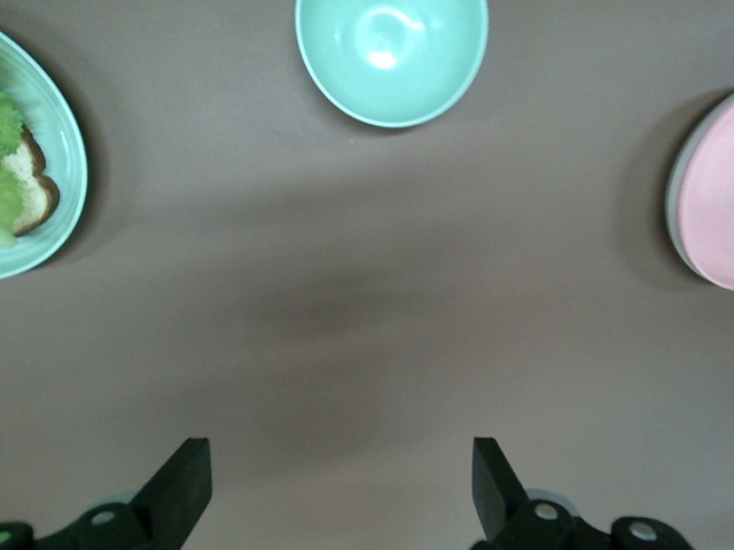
How far forward of the tool tip is the pink plate near <700, 209>, along the tool axis?
[1] 269 mm
[2] 142 mm
[3] 75 mm
[4] 509 mm
[1]
which direction should the robot hand go, and how much, to face the light blue plate near <393, 62> straight on
[1] left: 29 mm; down: 218 mm
[2] right: 29 mm; up: 218 mm
[3] right: 29 mm; down: 218 mm
[4] left: 29 mm; up: 218 mm
[2]
To aim at the pink plate near <700, 209>, where should the TCP go, across and up or down?
[1] right: 326 mm; down: 107 mm
[2] right: 326 mm; up: 107 mm
[3] left: 326 mm; down: 107 mm
[4] left: 326 mm; up: 107 mm
[2]
